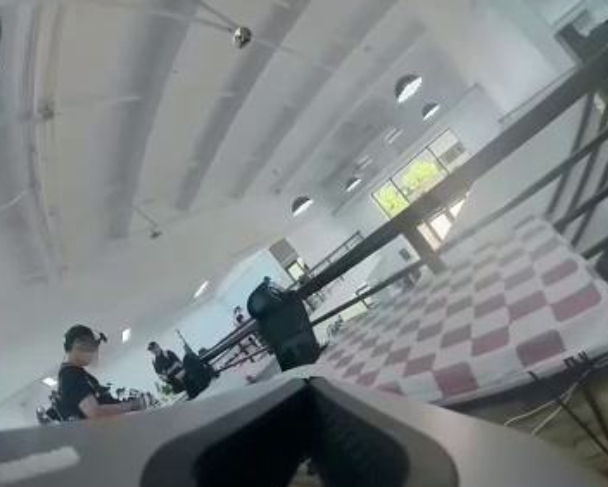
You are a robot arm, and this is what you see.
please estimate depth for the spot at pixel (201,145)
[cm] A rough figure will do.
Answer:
Roughly 444 centimeters.
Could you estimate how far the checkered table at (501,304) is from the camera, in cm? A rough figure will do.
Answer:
Its depth is about 55 centimeters.
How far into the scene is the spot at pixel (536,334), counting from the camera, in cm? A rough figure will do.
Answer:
It's about 38 centimeters away.
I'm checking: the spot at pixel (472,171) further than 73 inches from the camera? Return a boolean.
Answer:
false
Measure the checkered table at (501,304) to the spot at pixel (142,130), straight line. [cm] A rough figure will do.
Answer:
approx 414 centimeters
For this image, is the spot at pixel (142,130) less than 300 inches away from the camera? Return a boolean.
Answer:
true
